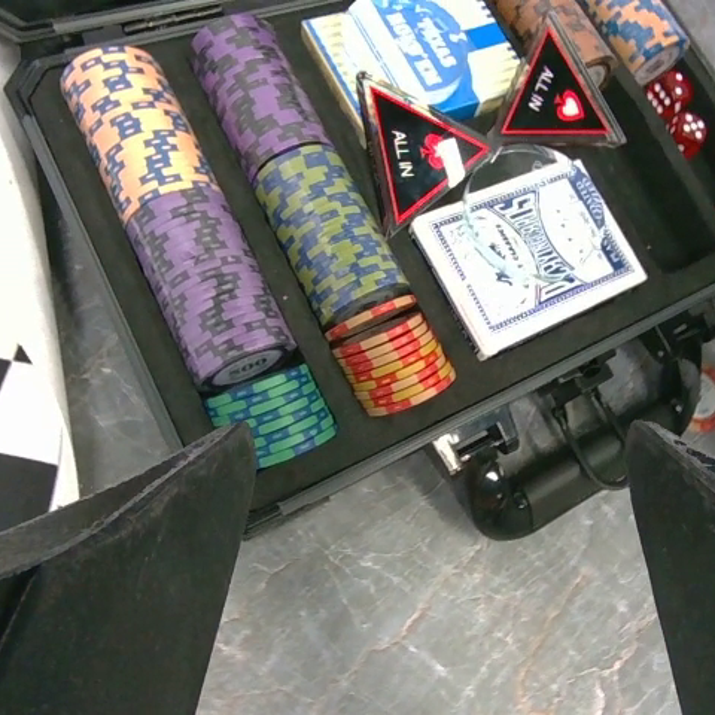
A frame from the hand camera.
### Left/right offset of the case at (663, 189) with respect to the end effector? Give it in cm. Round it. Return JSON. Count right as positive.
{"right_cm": 11}

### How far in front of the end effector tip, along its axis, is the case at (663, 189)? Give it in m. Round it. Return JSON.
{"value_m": 0.20}

